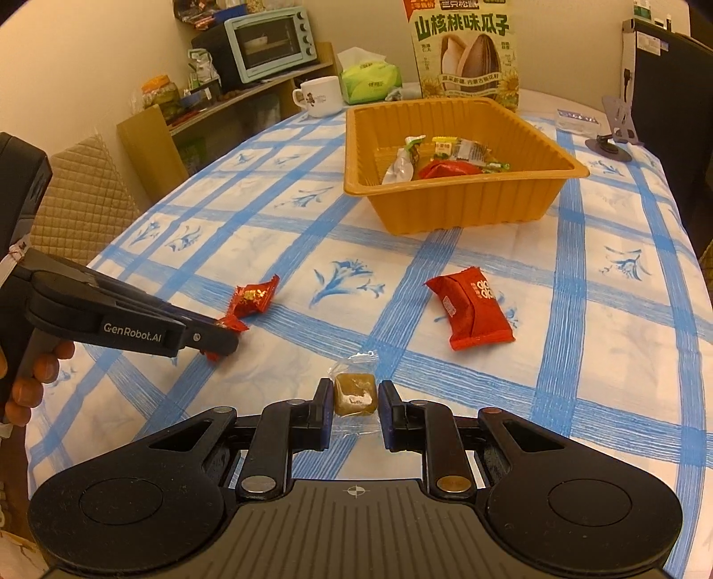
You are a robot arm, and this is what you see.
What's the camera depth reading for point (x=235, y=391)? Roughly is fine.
22 centimeters.

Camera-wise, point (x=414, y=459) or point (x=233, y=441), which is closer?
Point (x=233, y=441).

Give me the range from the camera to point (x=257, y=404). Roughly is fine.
21 centimeters.

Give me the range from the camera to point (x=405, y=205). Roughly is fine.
26 centimeters.

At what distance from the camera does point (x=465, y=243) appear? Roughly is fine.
28 centimeters.

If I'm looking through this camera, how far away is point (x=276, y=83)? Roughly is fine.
105 centimeters.

